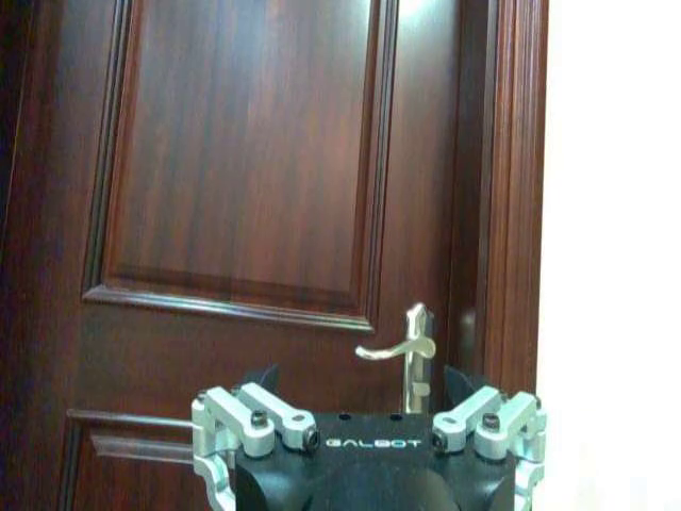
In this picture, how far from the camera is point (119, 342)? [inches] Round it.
20 inches
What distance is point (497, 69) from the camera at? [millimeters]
485 millimeters
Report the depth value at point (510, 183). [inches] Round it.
18 inches
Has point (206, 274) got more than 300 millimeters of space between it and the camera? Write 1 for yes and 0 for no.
1
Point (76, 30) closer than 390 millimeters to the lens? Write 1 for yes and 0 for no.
0
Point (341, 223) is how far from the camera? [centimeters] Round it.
56 centimeters
